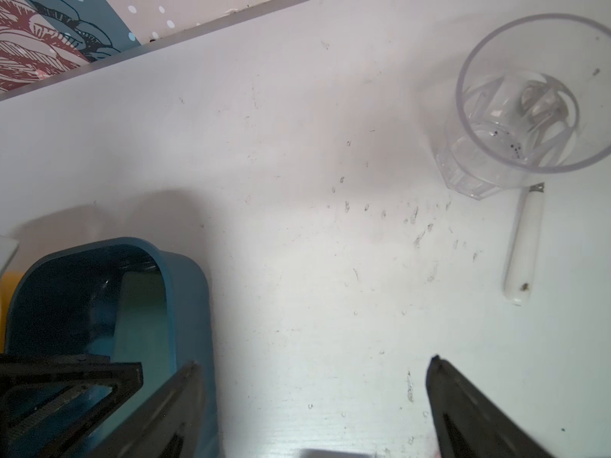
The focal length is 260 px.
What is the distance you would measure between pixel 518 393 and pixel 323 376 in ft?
0.480

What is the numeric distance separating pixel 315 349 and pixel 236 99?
9.99 inches

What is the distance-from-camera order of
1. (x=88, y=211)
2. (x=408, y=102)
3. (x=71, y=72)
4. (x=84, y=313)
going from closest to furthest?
(x=408, y=102) → (x=84, y=313) → (x=88, y=211) → (x=71, y=72)

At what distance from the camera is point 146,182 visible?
11.69 inches

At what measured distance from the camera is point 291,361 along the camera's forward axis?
0.750 ft

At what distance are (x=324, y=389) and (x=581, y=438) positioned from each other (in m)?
0.182

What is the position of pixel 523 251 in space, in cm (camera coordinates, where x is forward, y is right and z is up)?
(19.3, 16.9, -1.6)

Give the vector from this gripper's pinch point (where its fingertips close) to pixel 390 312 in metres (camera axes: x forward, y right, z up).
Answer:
(0.119, 0.068, -0.015)

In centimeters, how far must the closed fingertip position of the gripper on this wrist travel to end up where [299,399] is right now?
15.4

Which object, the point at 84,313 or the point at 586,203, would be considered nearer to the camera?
the point at 586,203

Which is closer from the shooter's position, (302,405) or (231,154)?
(302,405)

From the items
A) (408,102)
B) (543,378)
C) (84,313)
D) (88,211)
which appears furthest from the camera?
(88,211)

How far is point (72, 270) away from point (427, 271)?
12.61 inches

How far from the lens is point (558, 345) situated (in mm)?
183

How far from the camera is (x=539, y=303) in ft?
0.622

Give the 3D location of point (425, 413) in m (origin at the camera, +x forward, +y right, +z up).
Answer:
(0.198, 0.094, -0.134)

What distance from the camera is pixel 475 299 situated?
7.89 inches

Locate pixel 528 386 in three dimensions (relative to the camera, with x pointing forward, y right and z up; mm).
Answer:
(184, 165, -108)

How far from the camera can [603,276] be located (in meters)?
0.182

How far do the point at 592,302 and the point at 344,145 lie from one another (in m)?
0.223

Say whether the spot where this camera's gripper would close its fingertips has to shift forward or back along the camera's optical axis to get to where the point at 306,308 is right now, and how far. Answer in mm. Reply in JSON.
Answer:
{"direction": "forward", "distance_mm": 137}

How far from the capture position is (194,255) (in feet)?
0.879

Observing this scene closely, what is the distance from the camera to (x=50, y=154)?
341 millimetres

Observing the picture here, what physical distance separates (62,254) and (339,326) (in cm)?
24.2

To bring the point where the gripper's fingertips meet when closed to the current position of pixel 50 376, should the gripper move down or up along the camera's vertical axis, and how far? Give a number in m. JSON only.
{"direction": "down", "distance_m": 0.019}

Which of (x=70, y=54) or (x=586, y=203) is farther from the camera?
(x=70, y=54)

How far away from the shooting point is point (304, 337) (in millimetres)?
229
